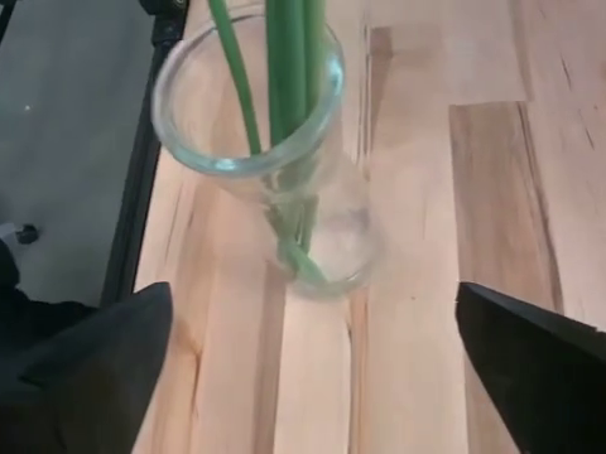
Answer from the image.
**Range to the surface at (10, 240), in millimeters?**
1308

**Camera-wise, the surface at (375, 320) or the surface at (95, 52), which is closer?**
surface at (375, 320)

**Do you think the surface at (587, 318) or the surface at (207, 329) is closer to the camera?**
surface at (587, 318)

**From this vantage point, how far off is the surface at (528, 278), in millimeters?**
197

